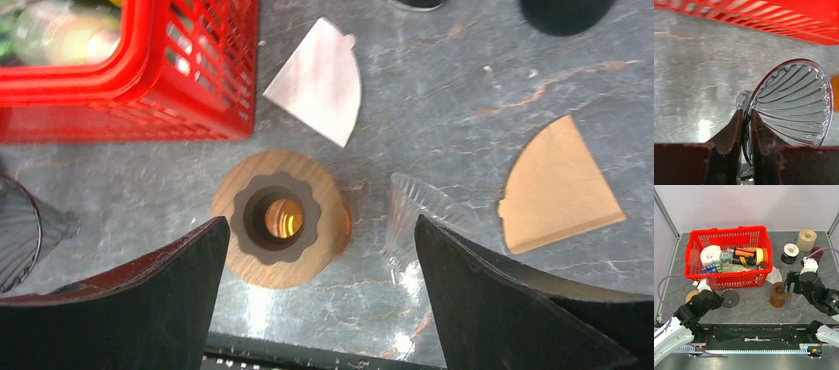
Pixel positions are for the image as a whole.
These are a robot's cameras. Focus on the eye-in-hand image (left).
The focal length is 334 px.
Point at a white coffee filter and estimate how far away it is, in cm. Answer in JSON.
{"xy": [320, 81], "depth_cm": 39.2}
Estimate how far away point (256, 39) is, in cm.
41.1
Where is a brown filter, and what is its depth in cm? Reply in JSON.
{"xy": [555, 189], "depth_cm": 34.0}
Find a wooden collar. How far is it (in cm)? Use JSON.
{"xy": [281, 220], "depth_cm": 26.1}
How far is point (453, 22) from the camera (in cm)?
37.8
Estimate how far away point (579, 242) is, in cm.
33.3
